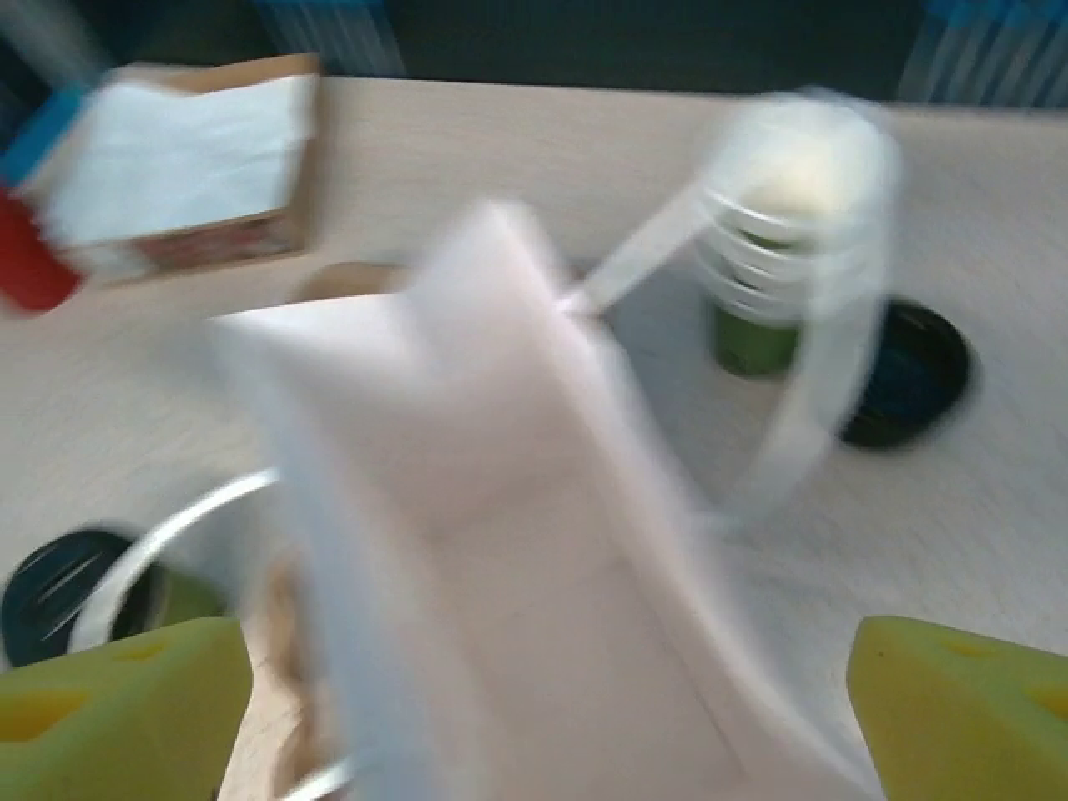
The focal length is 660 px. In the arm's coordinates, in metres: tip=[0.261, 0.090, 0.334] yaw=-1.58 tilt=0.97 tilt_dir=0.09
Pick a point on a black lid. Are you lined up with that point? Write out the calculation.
Black lid: pixel (45, 591)
Spot straight below the gripper: (625, 733)
Gap right in the image ≈ -0.301 m
Gap up in the image ≈ 0.068 m
Image right, in the arm's axes = (cos(yaw), sin(yaw)) = (cos(-1.58), sin(-1.58)) = (-0.009, -1.000)
Image up, in the arm's axes = (-sin(yaw), cos(yaw)) = (1.000, -0.009)
Move = gap right · image right + gap up · image up = -0.301 · (-0.009, -1.000) + 0.068 · (1.000, -0.009) = (0.071, 0.300) m
New position = tip + move = (0.261, 0.090) + (0.071, 0.300) = (0.332, 0.390) m
Length of the move = √(0.071² + 0.300²) = 0.308 m
Lined up (within 0.02 m)? 0.308 ≥ 0.02, so no
